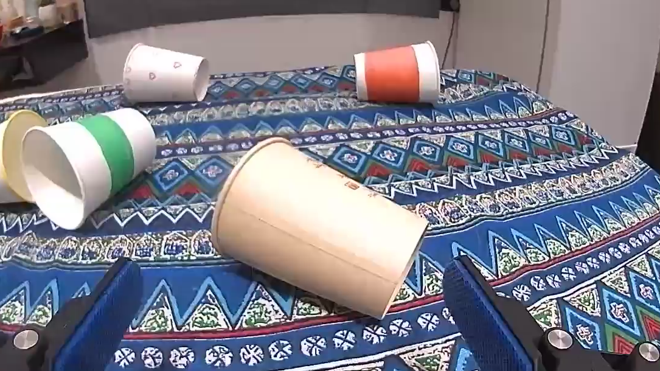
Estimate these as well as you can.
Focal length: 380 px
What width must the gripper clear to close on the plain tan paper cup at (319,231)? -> I'd estimate 5.5 centimetres.
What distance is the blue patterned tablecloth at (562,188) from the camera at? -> Close to 24.5 centimetres.
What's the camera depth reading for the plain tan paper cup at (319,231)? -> Looks like 15.1 centimetres.
